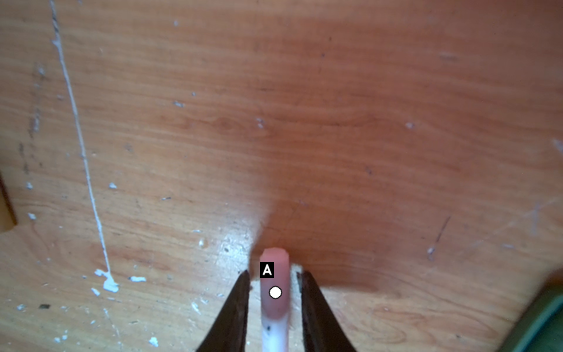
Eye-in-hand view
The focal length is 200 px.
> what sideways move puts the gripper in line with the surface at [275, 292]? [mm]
right by 1 mm
